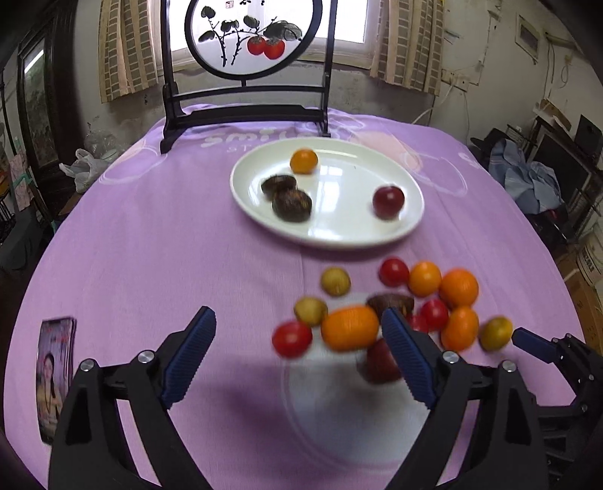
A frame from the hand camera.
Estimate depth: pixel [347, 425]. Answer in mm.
133 millimeters
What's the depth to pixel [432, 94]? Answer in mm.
728 millimeters
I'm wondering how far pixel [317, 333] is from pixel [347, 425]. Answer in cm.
8.3 centimeters
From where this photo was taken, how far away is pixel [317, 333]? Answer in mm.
186 millimeters
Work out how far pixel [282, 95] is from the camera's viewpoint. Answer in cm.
91.9 centimeters
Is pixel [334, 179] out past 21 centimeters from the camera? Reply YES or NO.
YES
